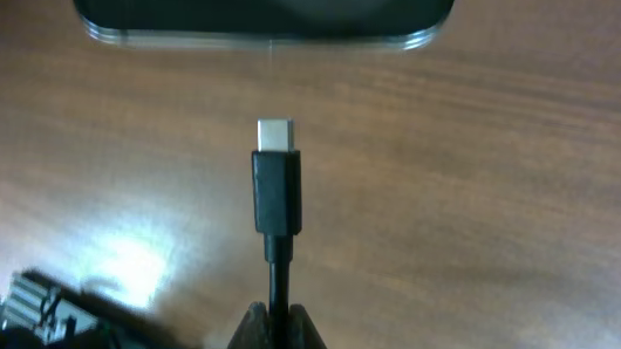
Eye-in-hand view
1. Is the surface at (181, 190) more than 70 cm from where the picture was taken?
no
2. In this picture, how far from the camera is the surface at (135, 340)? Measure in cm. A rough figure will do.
The camera is 42 cm from the surface at (135, 340).
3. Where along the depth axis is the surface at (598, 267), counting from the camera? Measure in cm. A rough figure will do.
Depth: 30 cm.
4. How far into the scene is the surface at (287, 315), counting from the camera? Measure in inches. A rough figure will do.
The depth is 3 in.
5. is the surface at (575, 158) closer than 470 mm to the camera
yes
